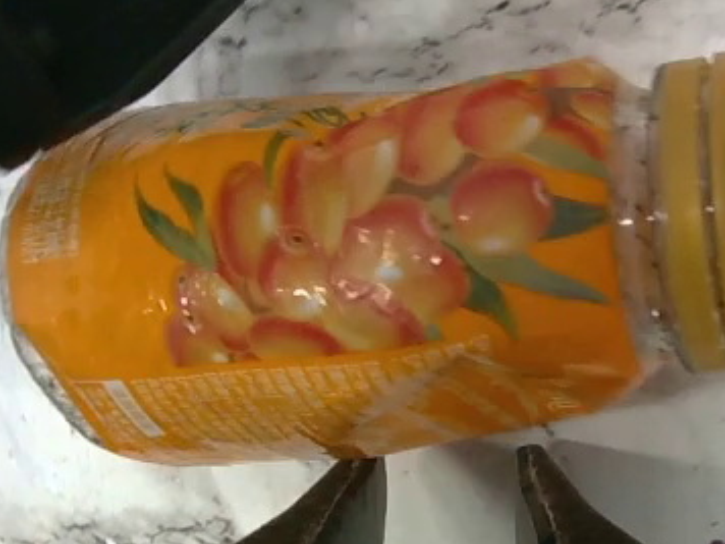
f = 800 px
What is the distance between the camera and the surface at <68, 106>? The surface at <68, 106> is at a depth of 10.6 cm.
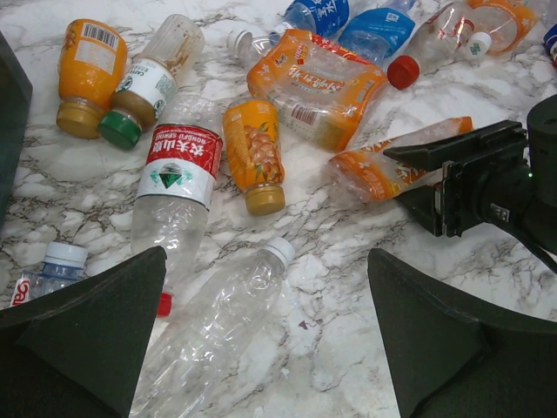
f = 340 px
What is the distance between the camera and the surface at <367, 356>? The surface at <367, 356> is at a depth of 33.4 cm.
